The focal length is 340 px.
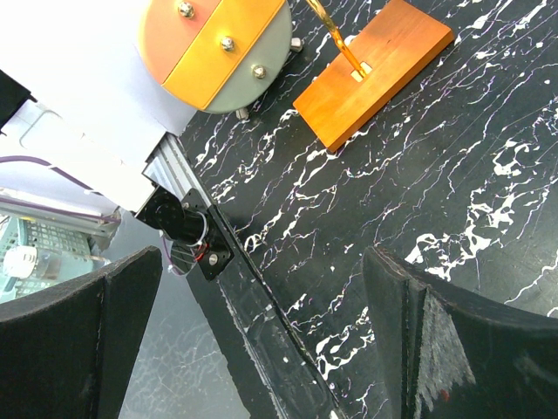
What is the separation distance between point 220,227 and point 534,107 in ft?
1.551

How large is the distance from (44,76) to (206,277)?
0.475m

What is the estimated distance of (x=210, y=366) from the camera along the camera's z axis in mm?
538

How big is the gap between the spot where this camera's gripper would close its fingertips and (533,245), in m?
0.310

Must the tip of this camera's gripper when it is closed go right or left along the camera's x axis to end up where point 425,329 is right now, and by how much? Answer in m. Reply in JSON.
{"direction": "right", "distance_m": 0.046}

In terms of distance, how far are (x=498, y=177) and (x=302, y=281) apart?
10.54 inches

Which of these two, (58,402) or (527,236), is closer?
(58,402)

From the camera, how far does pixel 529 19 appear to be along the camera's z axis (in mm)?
387

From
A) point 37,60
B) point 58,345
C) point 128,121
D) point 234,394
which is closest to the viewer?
point 58,345

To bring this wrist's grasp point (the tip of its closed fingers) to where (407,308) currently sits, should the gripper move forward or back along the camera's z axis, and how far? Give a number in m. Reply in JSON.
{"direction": "back", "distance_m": 0.049}

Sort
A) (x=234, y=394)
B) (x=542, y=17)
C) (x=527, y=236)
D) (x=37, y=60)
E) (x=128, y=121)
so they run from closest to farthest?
(x=527, y=236)
(x=542, y=17)
(x=234, y=394)
(x=37, y=60)
(x=128, y=121)

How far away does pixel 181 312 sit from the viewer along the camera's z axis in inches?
24.33

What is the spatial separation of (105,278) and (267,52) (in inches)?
21.23

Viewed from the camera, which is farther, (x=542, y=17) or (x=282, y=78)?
(x=282, y=78)

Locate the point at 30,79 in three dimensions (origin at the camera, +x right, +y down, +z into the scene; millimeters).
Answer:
(-454, -242, 617)

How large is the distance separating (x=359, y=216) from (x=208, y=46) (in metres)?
0.332

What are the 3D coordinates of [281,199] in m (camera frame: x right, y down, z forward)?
(0.002, -0.021, 0.543)

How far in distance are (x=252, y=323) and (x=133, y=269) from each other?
0.421 m

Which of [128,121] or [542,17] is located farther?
[128,121]

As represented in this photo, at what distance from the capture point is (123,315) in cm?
10.9

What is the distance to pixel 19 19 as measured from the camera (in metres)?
0.560

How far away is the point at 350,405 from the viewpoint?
39.1 centimetres

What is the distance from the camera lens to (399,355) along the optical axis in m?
0.106

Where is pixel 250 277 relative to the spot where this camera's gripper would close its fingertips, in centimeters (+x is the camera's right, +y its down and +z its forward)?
(-3.7, 8.4, 39.0)

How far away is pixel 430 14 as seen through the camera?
0.469 meters

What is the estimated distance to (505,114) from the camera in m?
0.375

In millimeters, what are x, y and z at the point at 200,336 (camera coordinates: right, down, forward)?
(-131, 206, 571)
